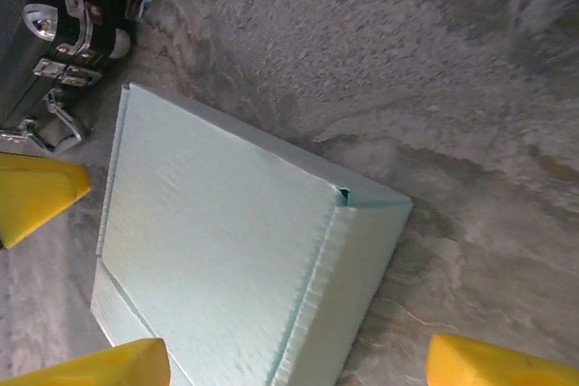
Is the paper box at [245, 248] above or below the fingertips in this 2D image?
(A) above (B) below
A
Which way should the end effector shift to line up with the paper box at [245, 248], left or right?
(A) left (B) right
A
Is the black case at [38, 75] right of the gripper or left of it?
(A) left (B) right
A
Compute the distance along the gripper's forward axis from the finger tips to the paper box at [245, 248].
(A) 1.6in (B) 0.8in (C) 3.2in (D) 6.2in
A
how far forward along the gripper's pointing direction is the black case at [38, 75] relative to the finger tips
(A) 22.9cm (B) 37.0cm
A
